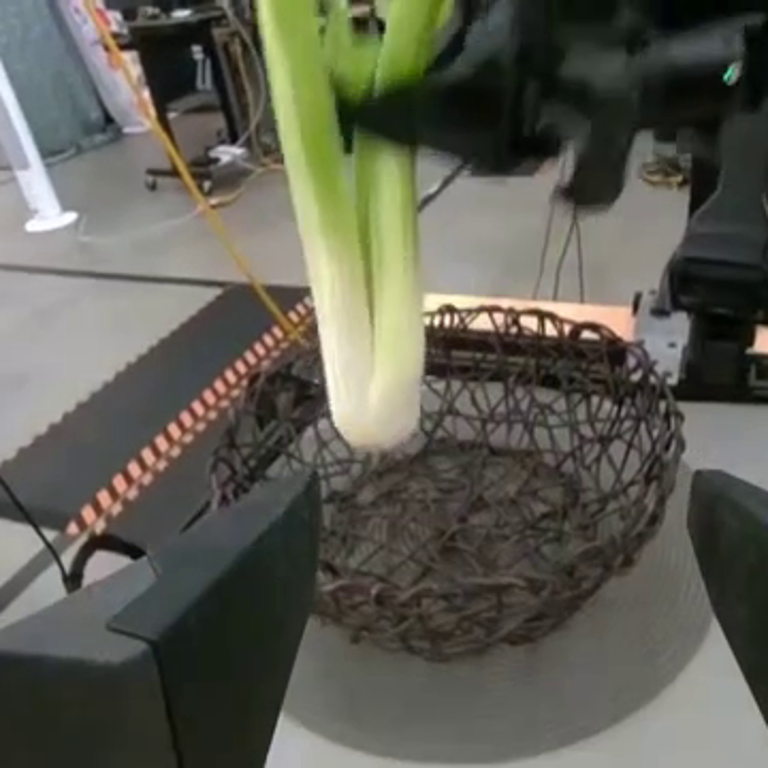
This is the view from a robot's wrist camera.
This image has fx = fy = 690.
Does the TCP fall short of the green-and-white toy leek after 20 inches along its heading?
no
What's the left-right and up-down distance between where the gripper is pointing and the green-and-white toy leek? Give it in inches.
left 2.0 inches, up 1.1 inches
